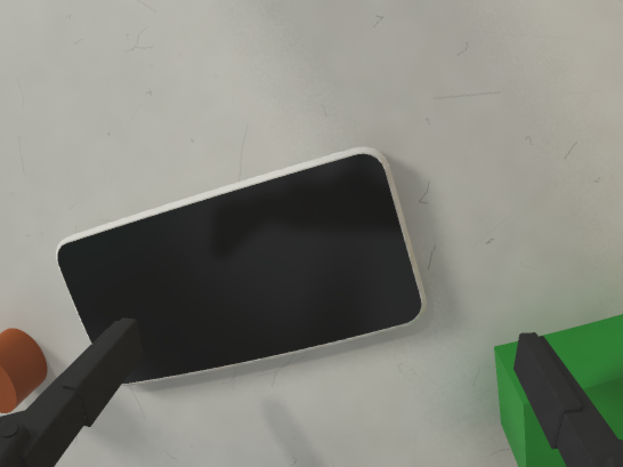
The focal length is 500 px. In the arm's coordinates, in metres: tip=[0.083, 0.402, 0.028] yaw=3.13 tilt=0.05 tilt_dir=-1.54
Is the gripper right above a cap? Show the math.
Cap: pixel (6, 370)
Going straight down, the gripper lands at: (334, 289)
Error right in the image ≈ -0.144 m
Error up in the image ≈ -0.043 m
Image right, in the arm's axes = (cos(yaw), sin(yaw)) = (cos(3.13), sin(3.13)) = (-1.000, 0.012)
Image up, in the arm's axes = (-sin(yaw), cos(yaw)) = (-0.012, -1.000)
Move = error right · image right + error up · image up = -0.144 · (-1.000, 0.012) + (-0.043) · (-0.012, -1.000) = (0.145, 0.041) m
New position = tip + move = (0.083, 0.402) + (0.145, 0.041) = (0.228, 0.443) m
Length of the move = √(0.145² + 0.041²) = 0.151 m
Lined up (within 0.02 m)? 0.151 ≥ 0.02, so no
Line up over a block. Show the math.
Block: pixel (621, 379)
Going straight down, the gripper lands at: (334, 289)
Error right in the image ≈ 0.100 m
Error up in the image ≈ -0.022 m
Image right, in the arm's axes = (cos(yaw), sin(yaw)) = (cos(3.13), sin(3.13)) = (-1.000, 0.012)
Image up, in the arm's axes = (-sin(yaw), cos(yaw)) = (-0.012, -1.000)
Move = error right · image right + error up · image up = 0.100 · (-1.000, 0.012) + (-0.022) · (-0.012, -1.000) = (-0.100, 0.023) m
New position = tip + move = (0.083, 0.402) + (-0.100, 0.023) = (-0.017, 0.425) m
Length of the move = √((-0.100)² + 0.023²) = 0.103 m
Lined up before moving (within 0.02 m)? 0.103 ≥ 0.02, so no
